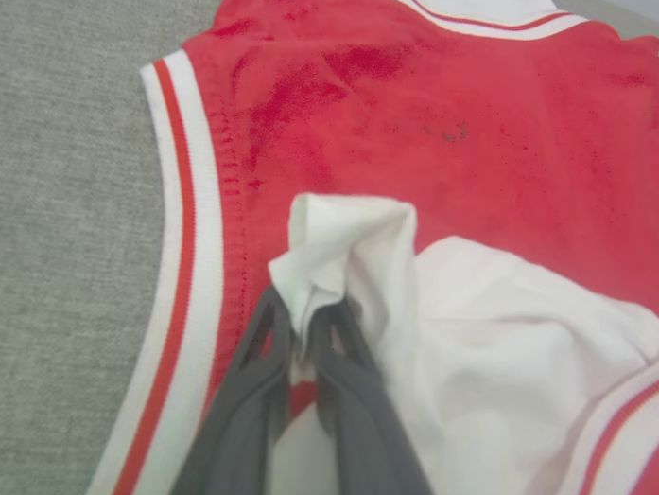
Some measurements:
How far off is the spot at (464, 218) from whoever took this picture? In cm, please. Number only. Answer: 15.3
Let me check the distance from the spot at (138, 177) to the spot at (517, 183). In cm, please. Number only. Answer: 12.8
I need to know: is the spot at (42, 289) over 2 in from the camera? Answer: yes
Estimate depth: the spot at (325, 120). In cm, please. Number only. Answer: 15.2
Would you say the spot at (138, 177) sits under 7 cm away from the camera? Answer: no
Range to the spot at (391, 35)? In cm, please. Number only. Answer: 17.6
